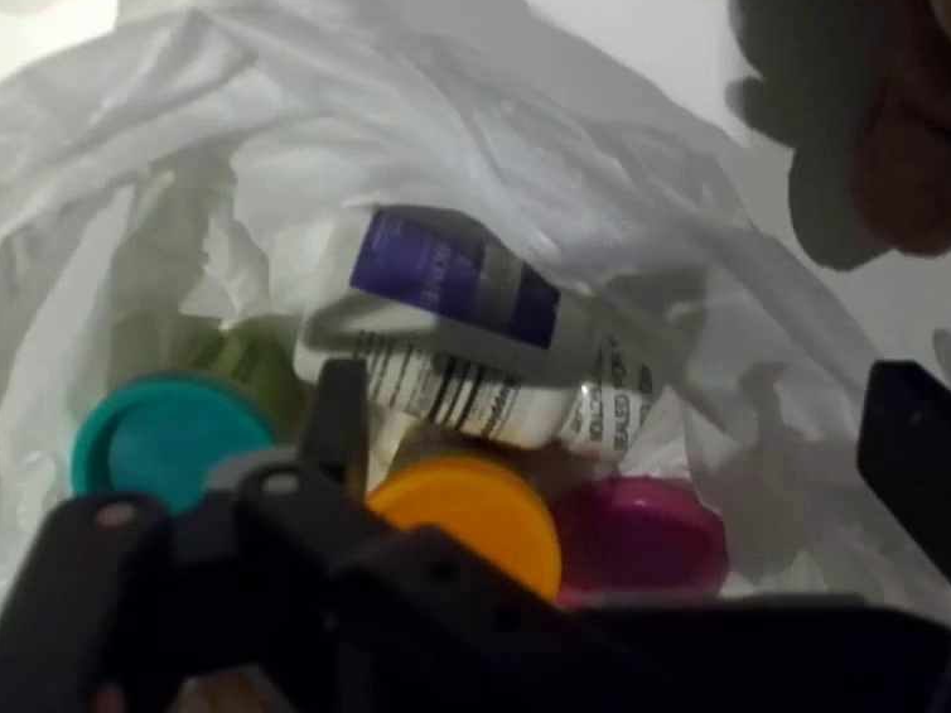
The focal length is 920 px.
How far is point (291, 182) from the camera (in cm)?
21.0
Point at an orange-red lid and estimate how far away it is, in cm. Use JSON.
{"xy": [459, 494], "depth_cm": 21.0}
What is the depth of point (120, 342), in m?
0.214
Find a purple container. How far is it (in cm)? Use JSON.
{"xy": [638, 534], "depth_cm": 23.6}
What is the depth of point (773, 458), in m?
0.200
